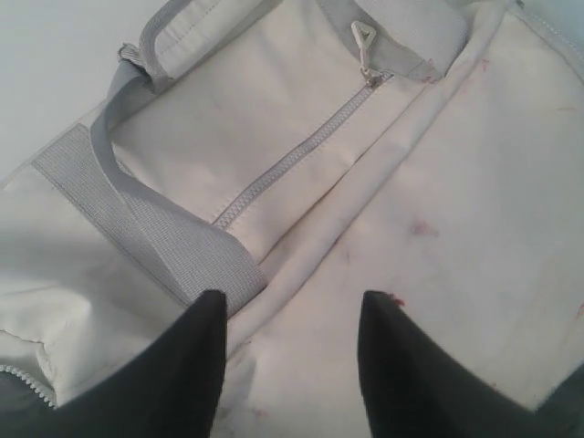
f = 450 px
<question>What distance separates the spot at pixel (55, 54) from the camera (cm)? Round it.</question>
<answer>Around 30 centimetres.</answer>
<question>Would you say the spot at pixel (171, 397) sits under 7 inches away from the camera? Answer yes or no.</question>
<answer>yes</answer>
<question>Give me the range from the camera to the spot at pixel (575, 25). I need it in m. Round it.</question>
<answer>That's 0.42 metres.</answer>
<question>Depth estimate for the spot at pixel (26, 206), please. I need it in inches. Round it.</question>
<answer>About 11 inches.</answer>
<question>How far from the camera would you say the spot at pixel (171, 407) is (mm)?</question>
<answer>It's about 67 millimetres away.</answer>
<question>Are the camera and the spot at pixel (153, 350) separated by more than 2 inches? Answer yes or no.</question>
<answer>yes</answer>
